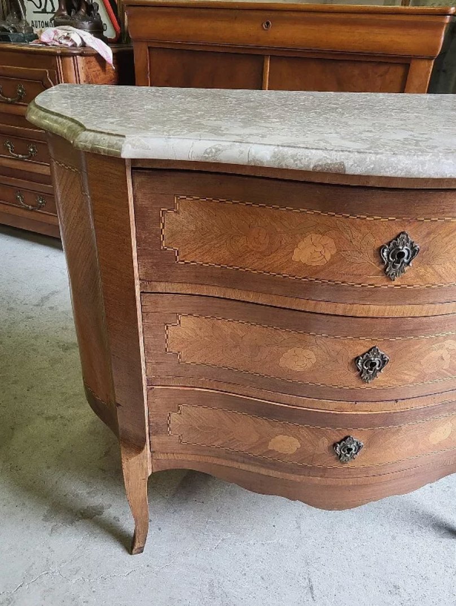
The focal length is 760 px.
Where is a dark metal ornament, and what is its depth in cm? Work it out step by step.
Location: (398, 255)
Opposite edges: (388, 277), (408, 235)
Apparent size = √((408 − 388)² + (277 − 235)²) = 47 px
Actual size ≈ 7.7 cm
Distance = focal length × actual size ÷ apparent size = 760 × 7.7 ÷ 47 = 124.5 cm
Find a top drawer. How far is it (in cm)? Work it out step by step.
Location: (292, 30)
Opposite edges: (129, 23), (442, 35)
Apparent size = √((442 − 129)² + (35 − 23)²) = 313 px
Actual size ≈ 92.5 cm
Distance = focal length × actual size ÷ apparent size = 760 × 92.5 ÷ 313 = 224.6 cm
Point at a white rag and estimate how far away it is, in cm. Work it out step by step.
Location: (73, 40)
Opposite edges: (36, 31), (112, 50)
Apparent size = √((112 − 36)² + (50 − 31)²) = 78 px
Actual size ≈ 26.2 cm
Distance = focal length × actual size ÷ apparent size = 760 × 26.2 ÷ 78 = 255.3 cm
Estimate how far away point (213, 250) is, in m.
1.31
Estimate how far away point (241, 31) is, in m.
2.31
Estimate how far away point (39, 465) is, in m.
1.92
